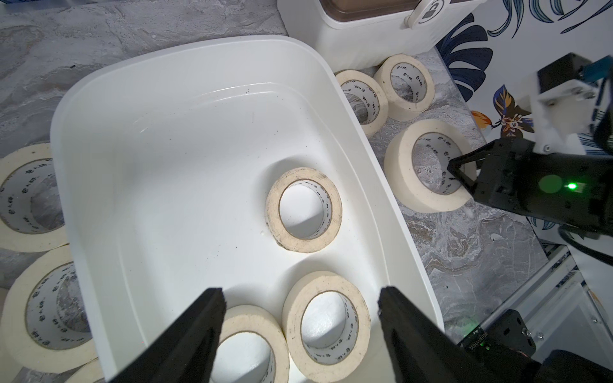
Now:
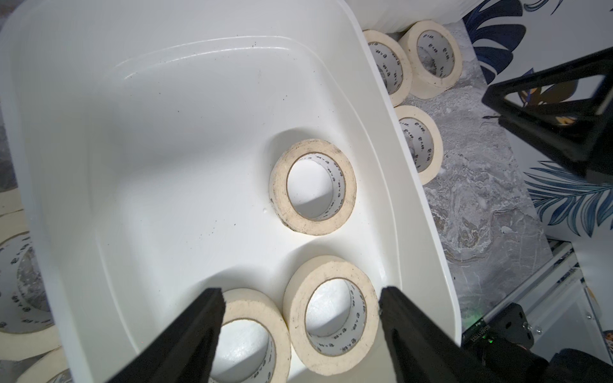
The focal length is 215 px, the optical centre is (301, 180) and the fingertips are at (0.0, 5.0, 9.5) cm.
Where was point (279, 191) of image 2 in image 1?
[272, 215]
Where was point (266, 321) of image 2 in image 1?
[265, 333]
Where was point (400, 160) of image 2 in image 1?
[377, 180]
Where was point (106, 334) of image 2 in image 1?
[129, 343]
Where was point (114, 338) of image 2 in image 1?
[135, 347]
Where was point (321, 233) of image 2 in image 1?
[311, 250]
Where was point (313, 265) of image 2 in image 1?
[306, 280]
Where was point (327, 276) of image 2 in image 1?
[319, 289]
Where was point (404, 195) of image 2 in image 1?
[384, 212]
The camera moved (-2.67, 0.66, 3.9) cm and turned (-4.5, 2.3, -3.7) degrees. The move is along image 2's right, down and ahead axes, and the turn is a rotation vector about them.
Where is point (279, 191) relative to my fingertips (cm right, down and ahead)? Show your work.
Match in image 1: (272, 215)
Lens distortion: small
Without the rotation = (272, 215) rotated by (4.5, -2.3, 3.7) degrees = (262, 196)
Shift in x = 262 - 279 = -17 px
Pixels from centre = 262 - 301 = -39 px
Depth = (focal length · move right - pixels from centre · move ahead) / shift = (215 · (-2.67) - (-39) · 3.9) / (-17) = (-574.05 - (-152.1)) / (-17) = -421.95 / (-17) = 24.8 cm
Right of the camera = (x - centre x) · depth / focal length = (279 - 301) · 24.8 / 215 = -2.5 cm
Down from the camera = (y - centre y) · depth / focal length = (191 - 180) · 24.8 / 215 = 1.3 cm
Offset = (right, down, depth) - fingertips = (-2.5, 1.3, 24.8) - (0.0, 5.0, 9.5) = (-2.5, -3.7, 15.3) cm
Between the fingers? no
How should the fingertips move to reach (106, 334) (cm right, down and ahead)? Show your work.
Match in image 1: (129, 343)
Lens distortion: small
Without the rotation = (129, 343) rotated by (4.5, -2.3, 3.7) degrees = (114, 312)
Shift in y = 312 - 334 = -22 px
Pixels from centre = 312 - 180 = 132 px
Depth = (focal length · move down - pixels from centre · move ahead) / shift = (215 · 0.66 - 132 · 3.9) / (-22) = (141.9 - 514.8) / (-22) = -372.9 / (-22) = 16.9 cm
Right of the camera ≈ -15.4 cm
Down from the camera ≈ 11.4 cm
Offset = (right, down, depth) - fingertips = (-15.4, 11.4, 16.9) - (0.0, 5.0, 9.5) = (-15.4, 6.4, 7.4) cm
Between the fingers? no
